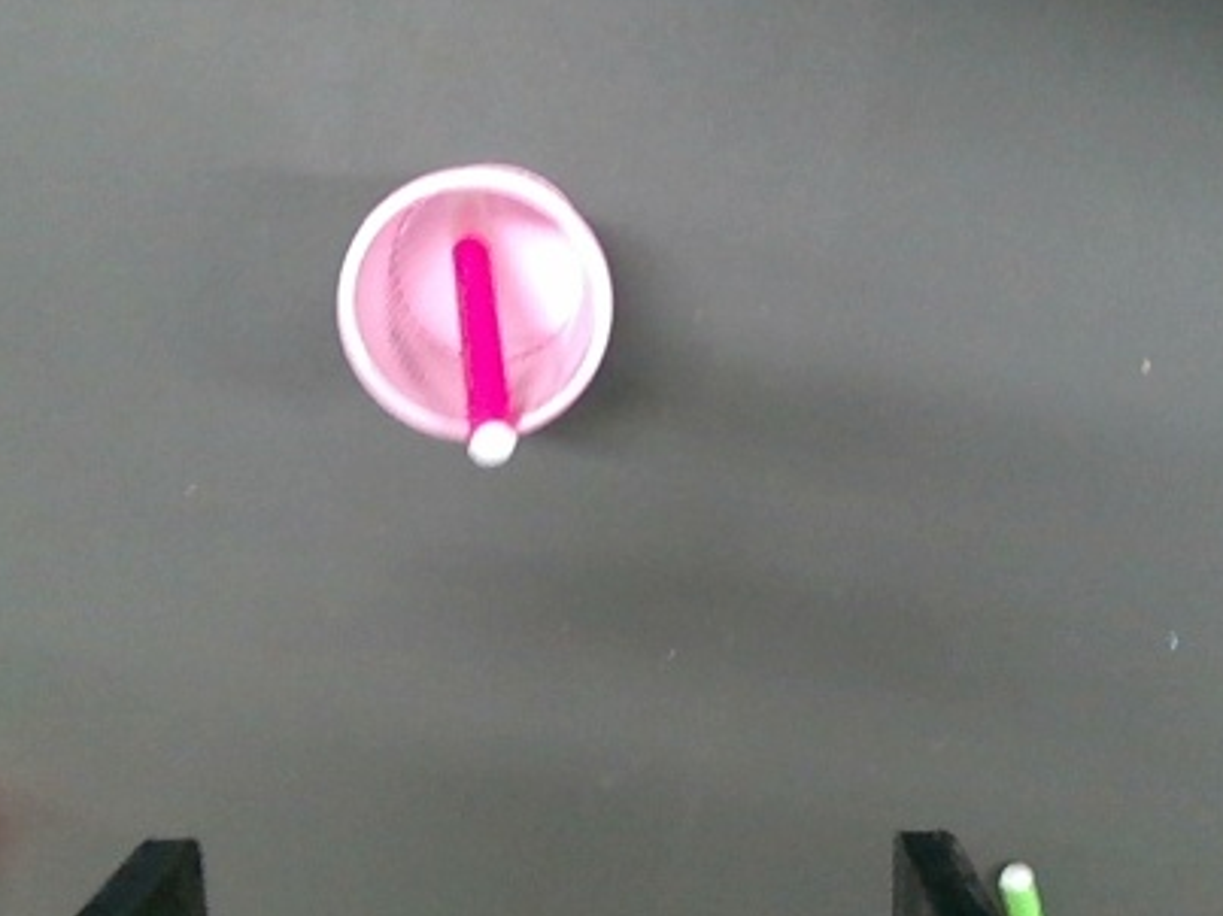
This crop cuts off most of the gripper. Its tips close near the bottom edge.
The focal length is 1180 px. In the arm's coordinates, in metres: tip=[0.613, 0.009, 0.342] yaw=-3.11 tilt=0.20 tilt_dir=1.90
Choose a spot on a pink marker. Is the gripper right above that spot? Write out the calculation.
Pink marker: pixel (487, 395)
Going straight down, the gripper lands at: (555, 393)
Error right in the image ≈ -0.022 m
Error up in the image ≈ 0.022 m
Image right, in the arm's axes = (cos(yaw), sin(yaw)) = (cos(-3.11), sin(-3.11)) = (-1.000, -0.032)
Image up, in the arm's axes = (-sin(yaw), cos(yaw)) = (0.032, -1.000)
Move = error right * image right + error up * image up = -0.022 * (-1.000, -0.032) + 0.022 * (0.032, -1.000) = (0.023, -0.021) m
Goal = tip + move = (0.613, 0.009) + (0.023, -0.021) = (0.636, -0.012) m
Length of the move = sqrt(0.023^2 + (-0.021)^2) = 0.031 m
Lined up (within 0.02 m)? 0.031 >= 0.02, so no
